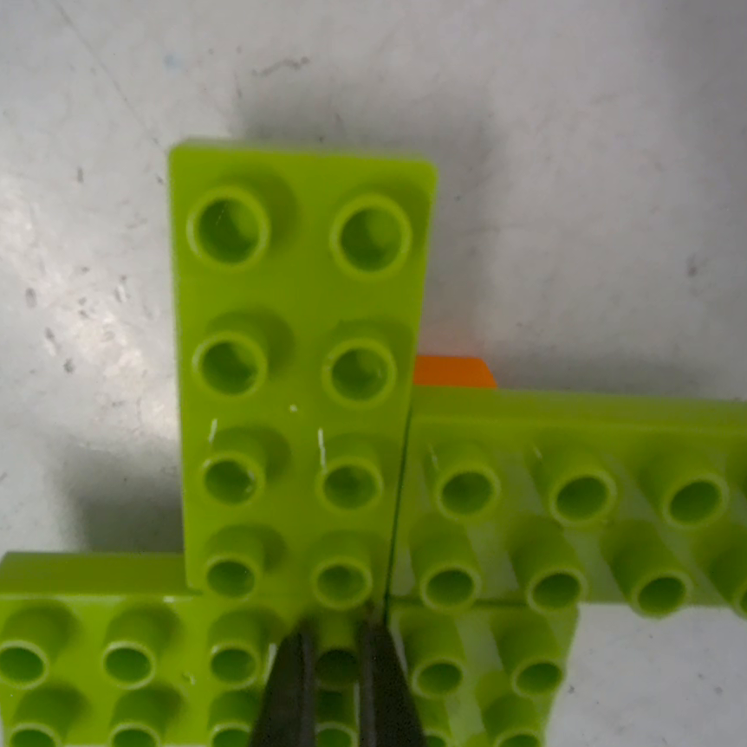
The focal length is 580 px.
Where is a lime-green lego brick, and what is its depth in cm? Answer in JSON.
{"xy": [653, 503], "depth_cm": 8.1}
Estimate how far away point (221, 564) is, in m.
0.085
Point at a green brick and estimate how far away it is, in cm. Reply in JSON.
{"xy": [127, 663], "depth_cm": 9.1}
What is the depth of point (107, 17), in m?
0.079
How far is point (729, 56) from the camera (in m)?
0.083
